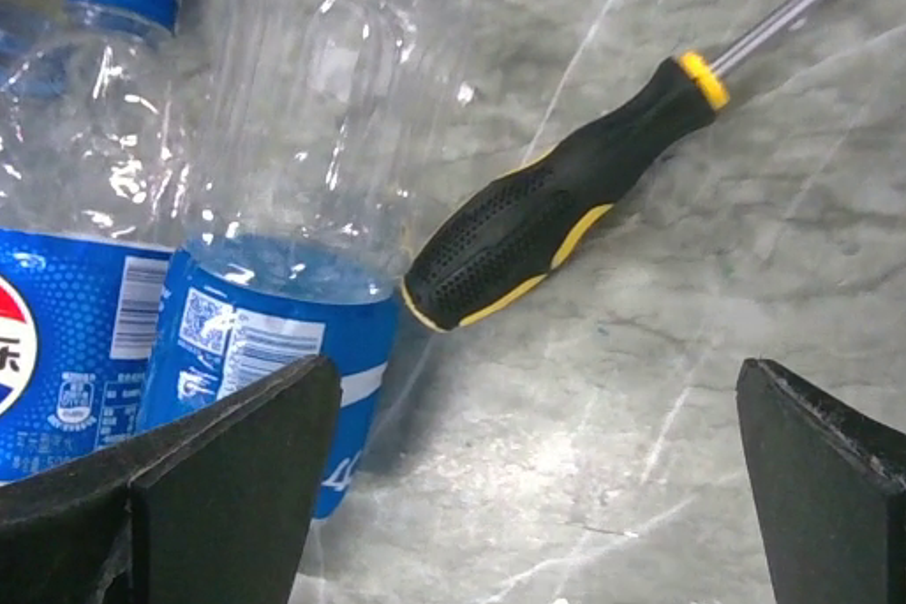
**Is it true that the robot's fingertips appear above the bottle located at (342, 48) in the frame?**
No.

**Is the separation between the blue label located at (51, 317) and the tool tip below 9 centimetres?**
No.

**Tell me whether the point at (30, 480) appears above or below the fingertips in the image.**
Below.

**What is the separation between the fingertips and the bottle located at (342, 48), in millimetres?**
roughly 146 millimetres

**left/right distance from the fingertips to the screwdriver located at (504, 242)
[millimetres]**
11 millimetres to the left.

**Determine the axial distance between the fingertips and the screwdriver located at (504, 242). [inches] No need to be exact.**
About 2 inches.

